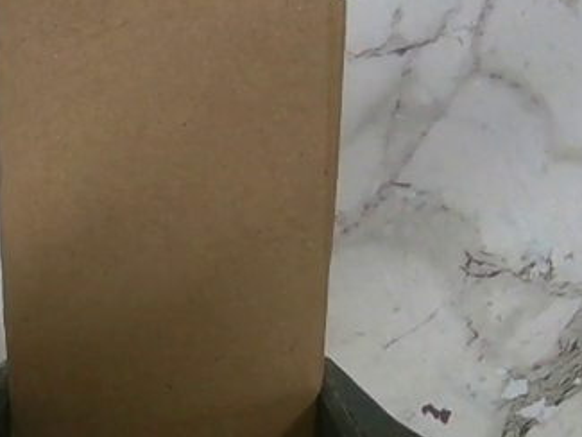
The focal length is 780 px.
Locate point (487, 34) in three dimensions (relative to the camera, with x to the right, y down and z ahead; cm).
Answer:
(5.6, -5.3, 23.8)

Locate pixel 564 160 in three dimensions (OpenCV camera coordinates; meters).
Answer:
(0.081, -0.017, 0.245)

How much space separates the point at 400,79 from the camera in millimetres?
233

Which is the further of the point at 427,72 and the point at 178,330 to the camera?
the point at 427,72

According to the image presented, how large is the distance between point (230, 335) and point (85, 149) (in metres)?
0.037

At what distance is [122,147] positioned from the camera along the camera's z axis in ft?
0.380

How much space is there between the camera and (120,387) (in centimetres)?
12.0

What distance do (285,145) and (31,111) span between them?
39 mm

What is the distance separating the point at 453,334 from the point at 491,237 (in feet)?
0.103

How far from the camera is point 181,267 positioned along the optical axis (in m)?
0.119

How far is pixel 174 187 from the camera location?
117mm

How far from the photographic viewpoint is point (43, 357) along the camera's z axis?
4.65 inches

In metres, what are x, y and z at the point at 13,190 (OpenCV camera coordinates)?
(-0.042, -0.004, 0.115)

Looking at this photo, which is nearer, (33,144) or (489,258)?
(33,144)

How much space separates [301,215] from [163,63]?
0.102 feet

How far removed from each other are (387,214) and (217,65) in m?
0.126

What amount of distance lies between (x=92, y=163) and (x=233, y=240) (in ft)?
0.080

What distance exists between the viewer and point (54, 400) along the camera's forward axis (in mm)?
119

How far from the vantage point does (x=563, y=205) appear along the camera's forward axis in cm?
24.6

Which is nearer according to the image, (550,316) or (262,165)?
(262,165)

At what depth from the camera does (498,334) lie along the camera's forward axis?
0.244 meters
